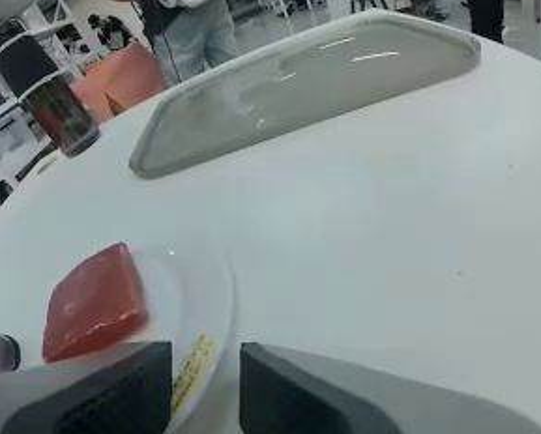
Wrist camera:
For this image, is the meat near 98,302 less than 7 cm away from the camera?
no

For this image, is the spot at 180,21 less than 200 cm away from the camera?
yes

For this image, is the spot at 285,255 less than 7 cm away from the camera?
no

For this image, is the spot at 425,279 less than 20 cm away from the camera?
yes

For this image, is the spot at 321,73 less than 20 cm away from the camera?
no

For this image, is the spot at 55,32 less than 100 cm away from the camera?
no

